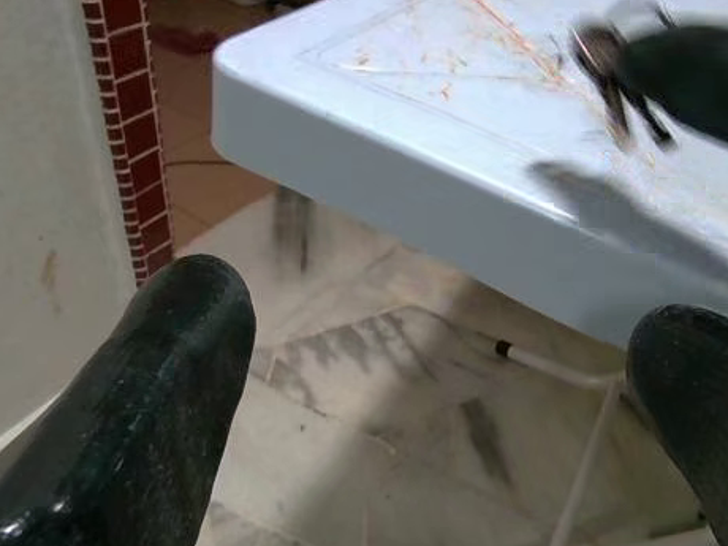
Who is nearer to the camera, the spot at 105,7 or the spot at 342,273?
Answer:
the spot at 105,7
The spot at 45,323: less than 0.3 m from camera? Answer yes or no.
Answer:
no
In this picture, how far from the camera is the spot at 611,513?
Answer:
0.906 m
Estimate the camera's range to the spot at 124,371.
Answer:
0.069 m
For the log: distance between the spot at 124,371 and the spot at 342,273?
Answer:
1.138 m
